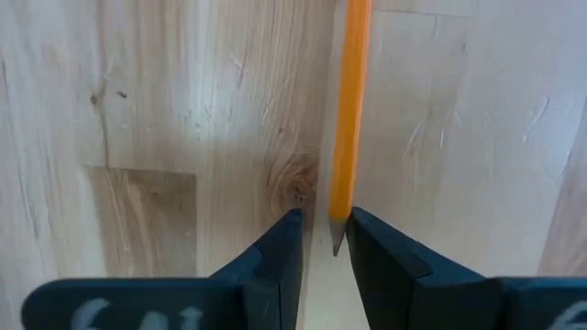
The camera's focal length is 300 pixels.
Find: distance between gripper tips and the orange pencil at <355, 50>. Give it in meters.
0.059 meters

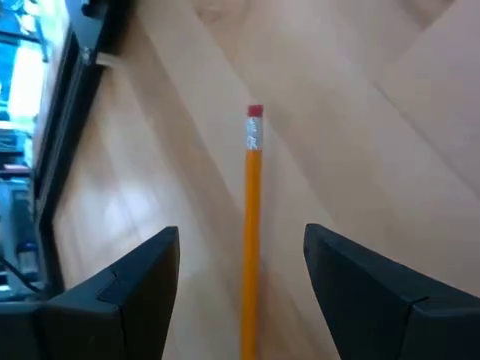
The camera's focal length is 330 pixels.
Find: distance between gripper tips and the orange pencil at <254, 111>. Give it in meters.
0.070 meters

